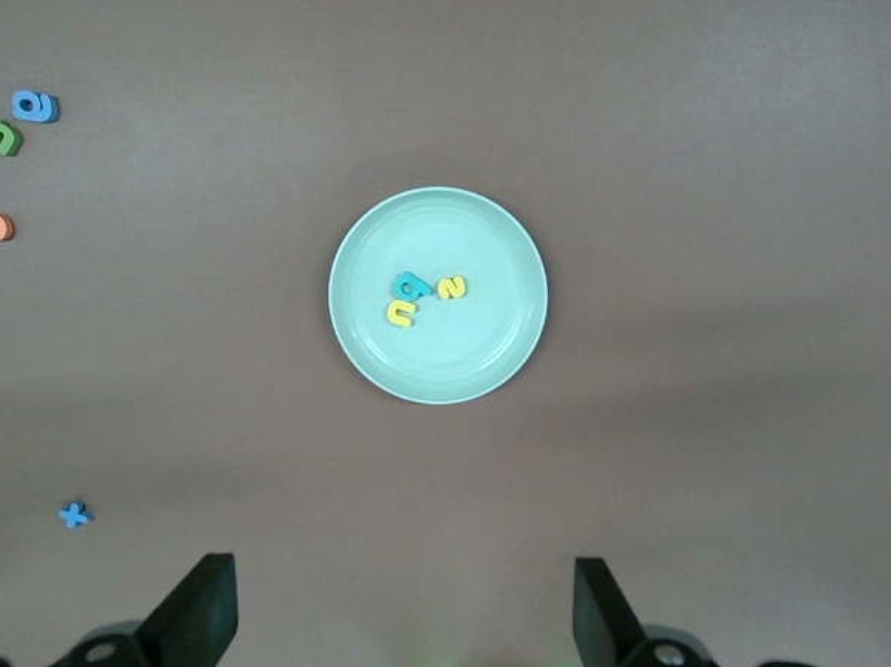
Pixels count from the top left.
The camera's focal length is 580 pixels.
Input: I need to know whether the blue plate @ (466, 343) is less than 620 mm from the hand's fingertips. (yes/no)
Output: yes
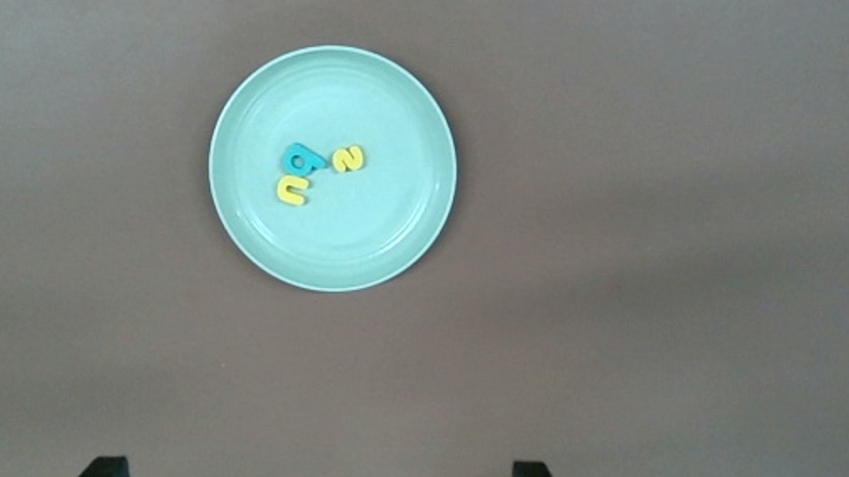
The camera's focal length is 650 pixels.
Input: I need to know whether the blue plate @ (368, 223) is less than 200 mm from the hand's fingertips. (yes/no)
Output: no
